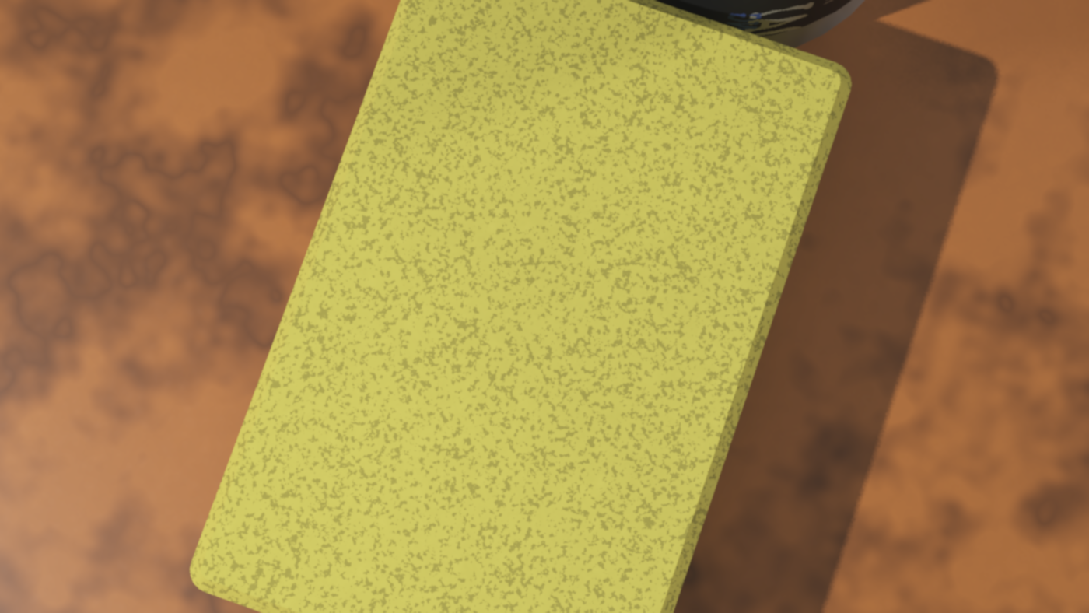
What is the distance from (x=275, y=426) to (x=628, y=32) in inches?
3.29

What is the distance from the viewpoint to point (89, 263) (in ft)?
1.176

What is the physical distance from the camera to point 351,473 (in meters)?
0.315

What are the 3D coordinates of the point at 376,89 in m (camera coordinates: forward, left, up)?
(0.323, 0.027, 0.034)

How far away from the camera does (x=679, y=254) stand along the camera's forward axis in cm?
31.9

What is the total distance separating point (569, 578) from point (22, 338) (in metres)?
0.111

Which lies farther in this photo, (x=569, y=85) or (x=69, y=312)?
(x=69, y=312)

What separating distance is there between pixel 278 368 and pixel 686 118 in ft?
0.246

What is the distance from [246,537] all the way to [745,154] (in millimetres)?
98

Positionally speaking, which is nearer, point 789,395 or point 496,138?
point 496,138

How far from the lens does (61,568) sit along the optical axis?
35.1 cm

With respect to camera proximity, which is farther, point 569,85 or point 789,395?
point 789,395

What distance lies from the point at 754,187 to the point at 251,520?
0.094m

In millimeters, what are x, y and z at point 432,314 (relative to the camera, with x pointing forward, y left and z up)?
(318, 18, -1)

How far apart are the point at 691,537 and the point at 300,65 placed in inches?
4.48

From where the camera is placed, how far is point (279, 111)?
0.362 m

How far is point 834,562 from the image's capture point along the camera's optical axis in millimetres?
352

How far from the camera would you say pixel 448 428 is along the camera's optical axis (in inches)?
12.43

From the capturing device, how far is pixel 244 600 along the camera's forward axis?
313 millimetres

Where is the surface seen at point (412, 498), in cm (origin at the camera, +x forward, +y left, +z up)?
(31.4, 2.0, -3.0)

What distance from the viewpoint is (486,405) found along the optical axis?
0.316 m
